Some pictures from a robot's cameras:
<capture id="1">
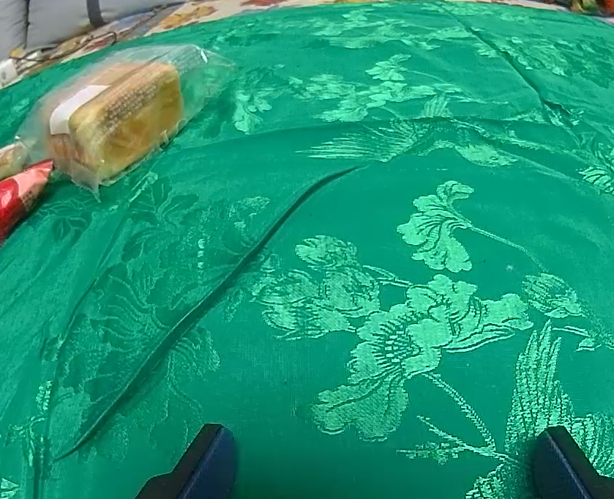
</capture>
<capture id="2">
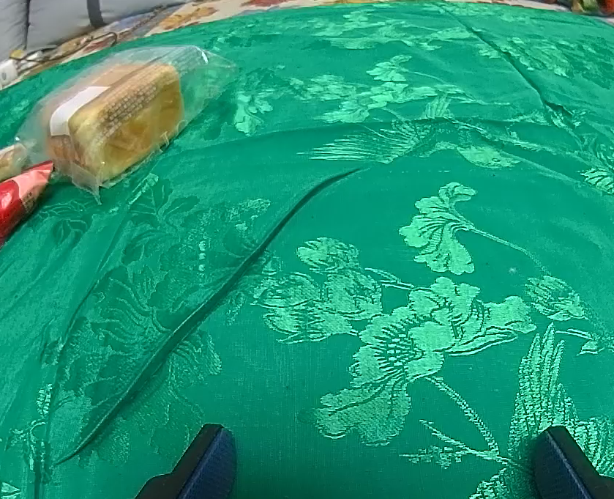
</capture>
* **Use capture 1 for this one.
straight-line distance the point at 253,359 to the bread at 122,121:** 15.2 centimeters
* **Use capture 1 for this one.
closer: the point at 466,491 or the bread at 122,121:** The point at 466,491
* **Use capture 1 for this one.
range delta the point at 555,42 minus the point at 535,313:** 21.2 centimeters
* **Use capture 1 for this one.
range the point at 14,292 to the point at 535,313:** 21.5 centimeters
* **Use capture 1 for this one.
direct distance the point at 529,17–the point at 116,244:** 47.5 centimeters
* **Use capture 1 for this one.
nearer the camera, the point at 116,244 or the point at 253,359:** The point at 253,359
